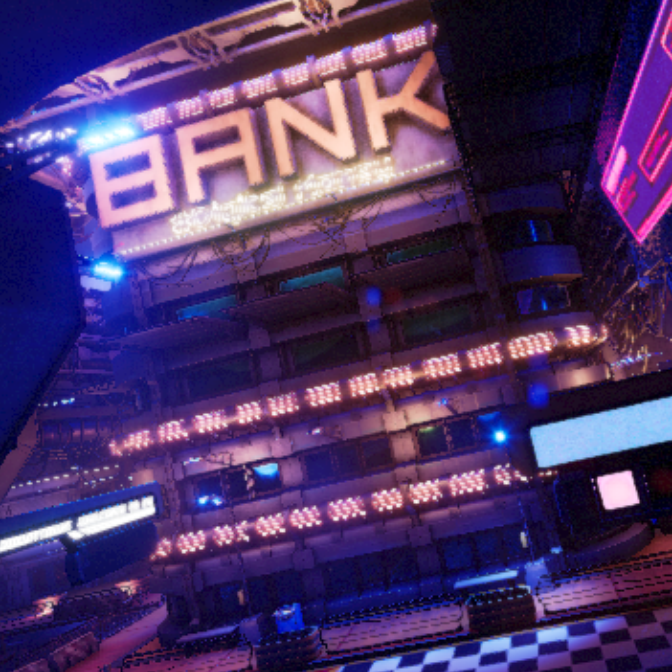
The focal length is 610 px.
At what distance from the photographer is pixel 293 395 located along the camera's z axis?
84.9 feet

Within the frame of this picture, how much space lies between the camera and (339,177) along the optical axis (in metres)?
25.8

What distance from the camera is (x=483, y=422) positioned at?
81.3ft

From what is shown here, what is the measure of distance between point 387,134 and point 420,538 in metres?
16.3

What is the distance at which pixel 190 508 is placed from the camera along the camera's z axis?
92.8 ft

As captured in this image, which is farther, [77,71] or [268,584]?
[268,584]

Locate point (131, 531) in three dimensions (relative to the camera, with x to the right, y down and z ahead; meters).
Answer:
(-4.51, 4.49, 15.13)

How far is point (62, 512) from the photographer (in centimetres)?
1347

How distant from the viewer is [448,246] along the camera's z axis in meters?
25.8

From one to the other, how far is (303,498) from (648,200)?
17715mm

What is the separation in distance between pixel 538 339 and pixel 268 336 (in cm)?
1144

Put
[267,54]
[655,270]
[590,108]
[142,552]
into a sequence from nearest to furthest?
[142,552] → [590,108] → [655,270] → [267,54]

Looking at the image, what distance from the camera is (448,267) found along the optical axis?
23377 millimetres

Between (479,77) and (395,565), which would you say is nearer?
(479,77)

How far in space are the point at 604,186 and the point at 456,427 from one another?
1119 cm

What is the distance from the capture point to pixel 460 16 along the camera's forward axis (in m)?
13.2

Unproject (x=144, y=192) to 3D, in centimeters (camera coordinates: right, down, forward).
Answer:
(-793, -622, 2855)

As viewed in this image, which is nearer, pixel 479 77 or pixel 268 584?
pixel 479 77

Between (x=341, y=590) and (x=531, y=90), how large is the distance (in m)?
20.6

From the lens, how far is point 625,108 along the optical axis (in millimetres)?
15292

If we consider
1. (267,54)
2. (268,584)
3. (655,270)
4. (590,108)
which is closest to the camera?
(590,108)

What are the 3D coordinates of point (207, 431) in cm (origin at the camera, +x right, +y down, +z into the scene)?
(-510, 405, 2723)

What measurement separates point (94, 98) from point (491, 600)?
26034 mm
